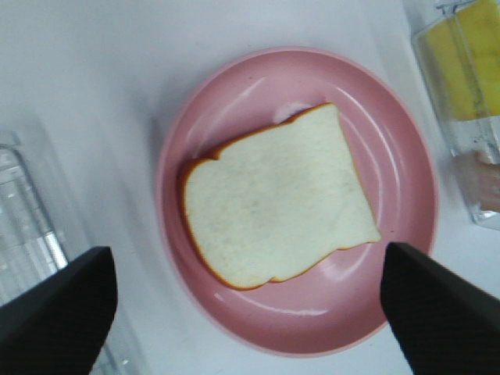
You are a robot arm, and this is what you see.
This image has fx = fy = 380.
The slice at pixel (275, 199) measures 12.4 cm across.
